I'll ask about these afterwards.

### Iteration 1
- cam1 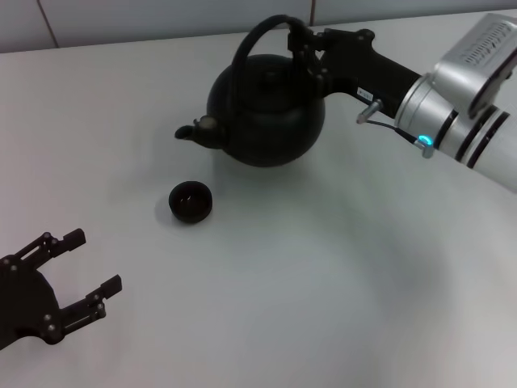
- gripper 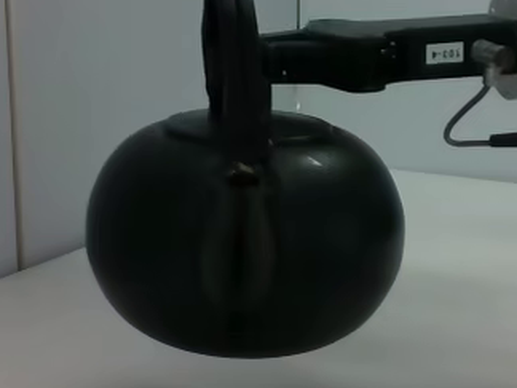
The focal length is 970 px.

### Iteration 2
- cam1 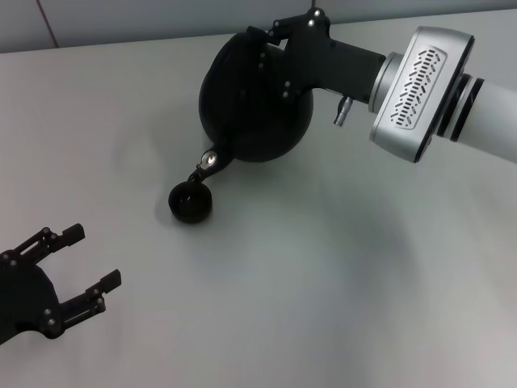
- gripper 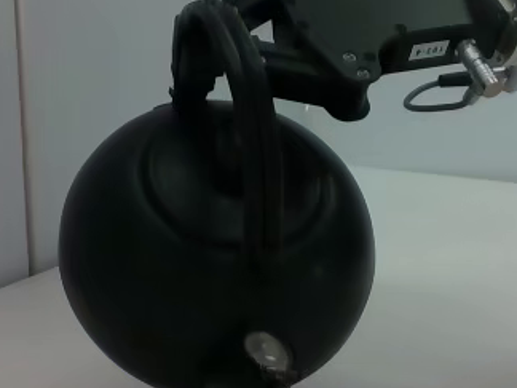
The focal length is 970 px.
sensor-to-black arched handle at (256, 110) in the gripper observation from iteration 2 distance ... 317 mm
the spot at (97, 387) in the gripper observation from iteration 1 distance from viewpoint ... 483 mm
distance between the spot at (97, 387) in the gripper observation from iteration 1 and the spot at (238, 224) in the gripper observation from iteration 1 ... 182 mm
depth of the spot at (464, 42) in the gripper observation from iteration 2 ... 398 mm
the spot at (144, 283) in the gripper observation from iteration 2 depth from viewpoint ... 329 mm
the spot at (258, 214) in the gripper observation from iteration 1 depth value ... 338 mm
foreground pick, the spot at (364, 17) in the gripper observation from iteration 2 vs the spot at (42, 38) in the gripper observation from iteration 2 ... the spot at (364, 17) in the gripper observation from iteration 2
